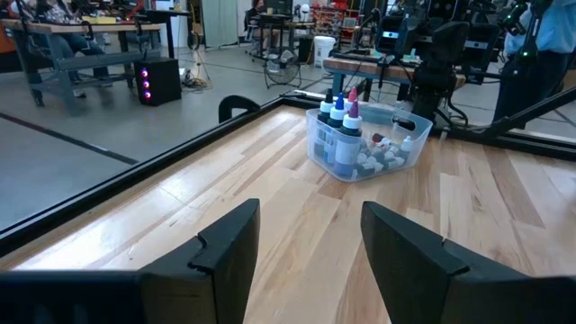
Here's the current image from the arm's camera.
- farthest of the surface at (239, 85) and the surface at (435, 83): surface at (239, 85)
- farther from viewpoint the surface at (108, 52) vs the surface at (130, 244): surface at (108, 52)
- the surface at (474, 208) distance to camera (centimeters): 42.8
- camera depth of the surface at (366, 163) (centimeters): 47.7
